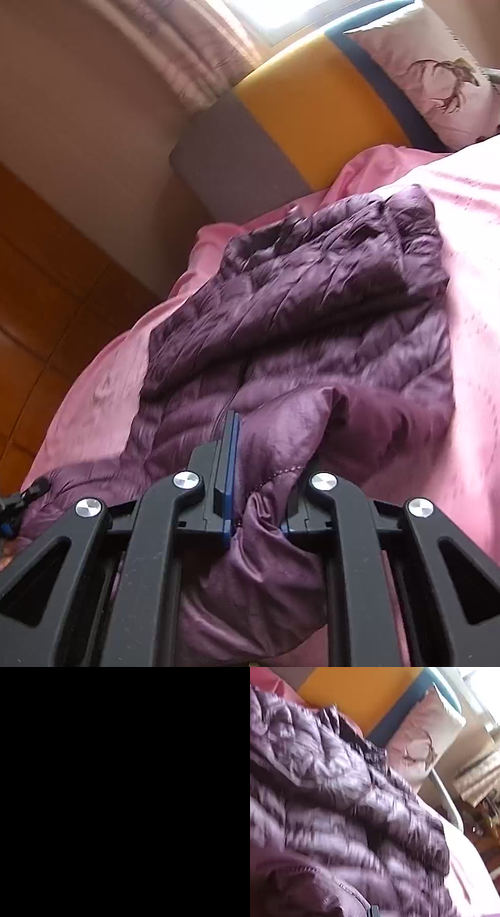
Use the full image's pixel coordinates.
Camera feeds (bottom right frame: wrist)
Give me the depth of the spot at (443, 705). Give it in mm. 1234mm
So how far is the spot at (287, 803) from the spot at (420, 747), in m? 1.070m
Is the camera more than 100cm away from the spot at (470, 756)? yes
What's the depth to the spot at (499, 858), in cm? 239.2cm
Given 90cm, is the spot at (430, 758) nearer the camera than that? no
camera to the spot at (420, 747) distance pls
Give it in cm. 128.5cm
